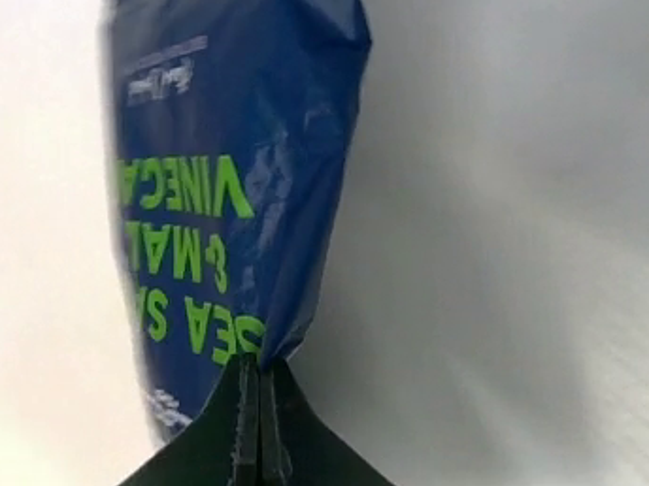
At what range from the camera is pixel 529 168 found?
179 millimetres

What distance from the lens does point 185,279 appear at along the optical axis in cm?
16.6

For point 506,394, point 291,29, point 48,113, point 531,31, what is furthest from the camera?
point 48,113

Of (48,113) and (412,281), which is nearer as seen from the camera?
(412,281)

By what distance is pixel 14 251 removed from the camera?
32.5 centimetres

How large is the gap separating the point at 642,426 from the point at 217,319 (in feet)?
0.340

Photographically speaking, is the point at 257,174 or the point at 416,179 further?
the point at 416,179

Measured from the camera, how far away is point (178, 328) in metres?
0.171

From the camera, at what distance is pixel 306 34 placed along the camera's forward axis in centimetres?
13.3

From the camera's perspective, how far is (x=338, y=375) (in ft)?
0.751

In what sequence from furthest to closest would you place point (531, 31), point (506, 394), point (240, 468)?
1. point (506, 394)
2. point (531, 31)
3. point (240, 468)

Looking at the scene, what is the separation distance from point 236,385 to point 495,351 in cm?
9.6

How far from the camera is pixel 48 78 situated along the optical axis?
0.278 m

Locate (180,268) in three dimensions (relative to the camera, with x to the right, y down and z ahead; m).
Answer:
(-0.033, 0.006, 0.168)

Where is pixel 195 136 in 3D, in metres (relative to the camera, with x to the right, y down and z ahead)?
(-0.028, -0.023, 0.158)

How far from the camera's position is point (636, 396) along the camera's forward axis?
176mm

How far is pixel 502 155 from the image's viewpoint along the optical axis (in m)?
0.182

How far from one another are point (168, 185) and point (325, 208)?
5.1 centimetres

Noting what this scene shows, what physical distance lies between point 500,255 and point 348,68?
76mm

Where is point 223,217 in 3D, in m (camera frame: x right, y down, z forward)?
(-0.021, -0.005, 0.150)

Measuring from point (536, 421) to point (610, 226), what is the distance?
0.055m

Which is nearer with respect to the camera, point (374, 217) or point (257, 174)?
point (257, 174)

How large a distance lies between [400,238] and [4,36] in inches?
7.47
